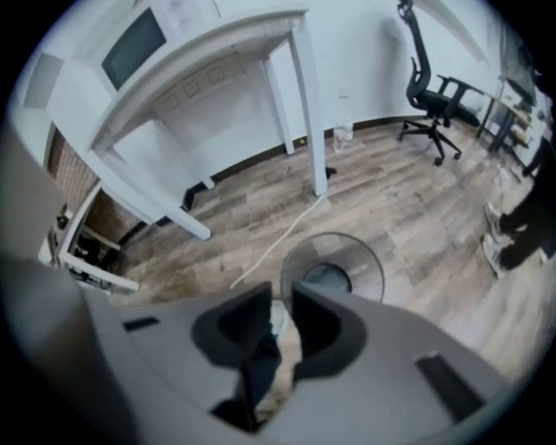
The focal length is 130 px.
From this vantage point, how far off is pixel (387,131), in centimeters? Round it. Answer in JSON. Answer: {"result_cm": 90}
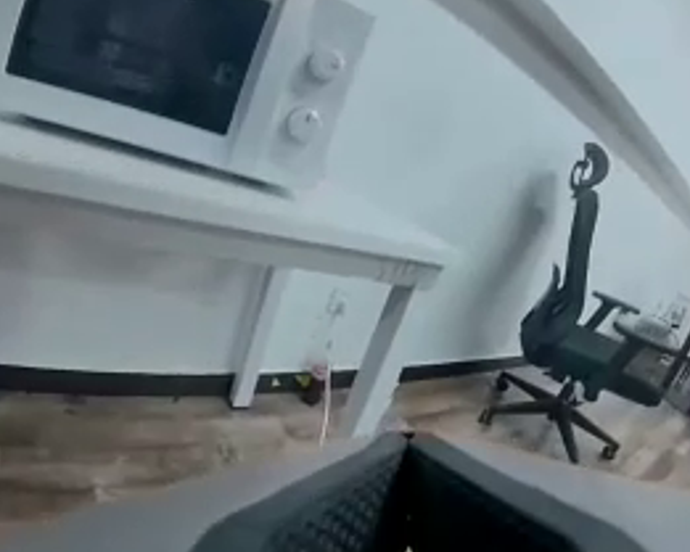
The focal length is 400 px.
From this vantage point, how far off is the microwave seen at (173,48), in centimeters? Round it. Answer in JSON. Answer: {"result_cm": 39}
